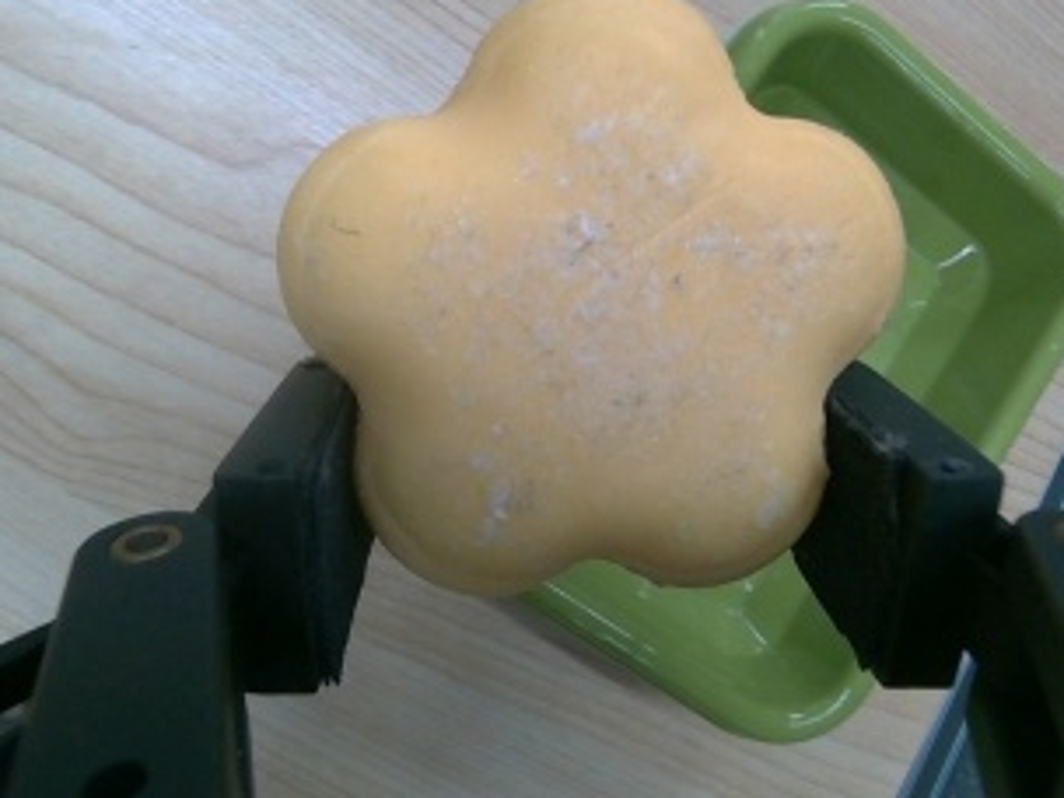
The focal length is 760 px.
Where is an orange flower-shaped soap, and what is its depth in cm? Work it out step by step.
Position in the image: (589, 253)
Opposite edges: (361, 493), (842, 137)
Apparent size = √((842 − 361)² + (493 − 137)²) = 598 px
Physical size ≈ 6.0 cm
Depth = focal length × physical size ÷ apparent size = 760 × 6.0 ÷ 598 = 7.6 cm
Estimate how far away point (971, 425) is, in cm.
16.3
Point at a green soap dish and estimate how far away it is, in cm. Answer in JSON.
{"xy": [736, 645], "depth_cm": 16.4}
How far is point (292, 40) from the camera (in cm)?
16.1
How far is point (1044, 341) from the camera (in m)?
0.16
